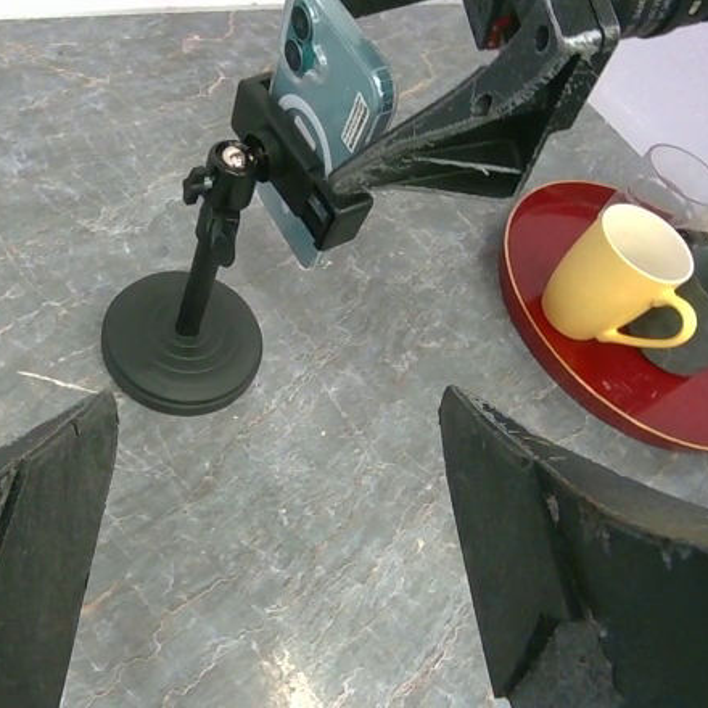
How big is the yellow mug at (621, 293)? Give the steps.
True size ~ 11.4 cm
Edge pixels: (616, 342), (631, 205)
Size in the image = sqrt((631 - 616)**2 + (342 - 205)**2) = 138 px
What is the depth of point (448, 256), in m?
0.576
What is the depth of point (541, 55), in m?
0.192
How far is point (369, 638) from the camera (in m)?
0.374
